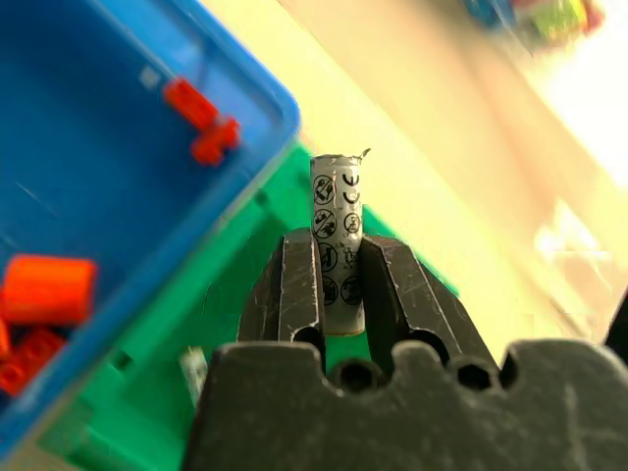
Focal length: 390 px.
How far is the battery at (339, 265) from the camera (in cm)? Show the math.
Actual size ~ 4.8 cm
Endpoints: (339, 154), (339, 335)
Apparent size = 335 - 154 = 181 px
Distance = focal length * actual size / apparent size = 390 * 4.8 / 181 = 10.3 cm
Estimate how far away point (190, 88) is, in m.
0.21
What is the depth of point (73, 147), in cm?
20.3
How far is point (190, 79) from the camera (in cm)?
22.1
